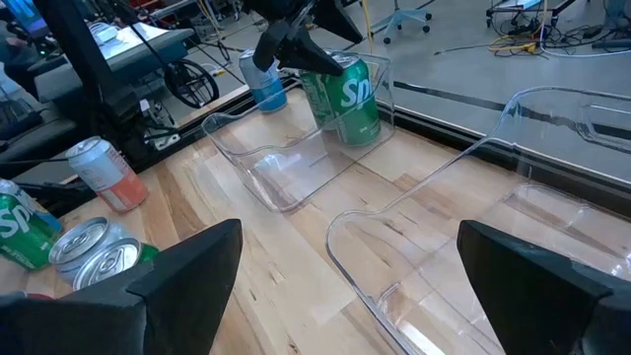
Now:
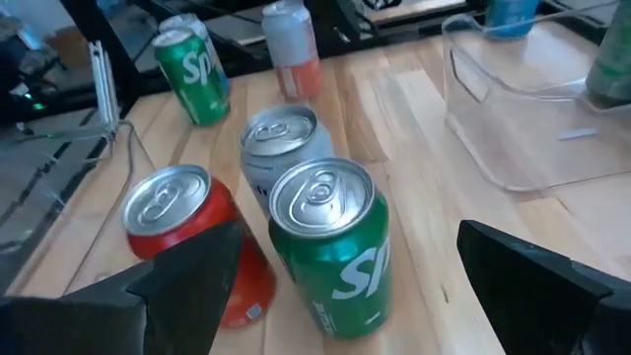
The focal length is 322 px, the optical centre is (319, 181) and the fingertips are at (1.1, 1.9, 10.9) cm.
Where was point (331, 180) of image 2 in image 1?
[116, 254]
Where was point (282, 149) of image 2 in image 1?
[83, 250]
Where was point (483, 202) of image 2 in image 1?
[271, 225]
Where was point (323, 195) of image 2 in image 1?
[110, 265]
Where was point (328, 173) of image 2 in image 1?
[114, 251]
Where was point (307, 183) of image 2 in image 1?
[99, 263]
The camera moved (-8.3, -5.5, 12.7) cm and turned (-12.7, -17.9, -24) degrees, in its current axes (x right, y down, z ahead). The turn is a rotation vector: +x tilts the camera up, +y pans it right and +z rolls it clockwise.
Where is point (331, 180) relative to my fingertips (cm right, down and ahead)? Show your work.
Same point in image 1: (116, 254)
Lens distortion: small
Corrected for the turn = (116, 254) rotated by (12.7, 17.9, 24) degrees = (238, 121)
Shift in x = 238 - 331 = -93 px
Pixels from centre = 238 - 319 = -81 px
Depth = (focal length * move right - pixels from centre * move ahead) / shift = (322 * (-8.3) - (-81) * 12.7) / (-93) = (-2672.6 - (-1028.7)) / (-93) = -1643.9 / (-93) = 17.7 cm
Right of the camera = (x - centre x) * depth / focal length = (331 - 319) * 17.7 / 322 = 0.7 cm
Down from the camera = (y - centre y) * depth / focal length = (180 - 181) * 17.7 / 322 = -0.1 cm
From the fingertips = (right, down, depth) - fingertips = (0.7, -0.1, 17.7) - (1.1, 1.9, 10.9) = (-0.4, -2.0, 6.8) cm
Between the fingers? no
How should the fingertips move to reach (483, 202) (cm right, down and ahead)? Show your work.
Same point in image 1: (271, 225)
Lens distortion: small
Corrected for the turn = (271, 225) rotated by (12.7, 17.9, 24) degrees = (371, 153)
Shift in x = 371 - 483 = -112 px
Pixels from centre = 371 - 319 = 52 px
Depth = (focal length * move right - pixels from centre * move ahead) / shift = (322 * (-8.3) - 52 * 12.7) / (-112) = (-2672.6 - 660.4) / (-112) = -3333 / (-112) = 29.8 cm
Right of the camera = (x - centre x) * depth / focal length = (483 - 319) * 29.8 / 322 = 15.2 cm
Down from the camera = (y - centre y) * depth / focal length = (202 - 181) * 29.8 / 322 = 1.9 cm
From the fingertips = (right, down, depth) - fingertips = (15.2, 1.9, 29.8) - (1.1, 1.9, 10.9) = (14.1, 0.0, 18.9) cm
Between the fingers? no
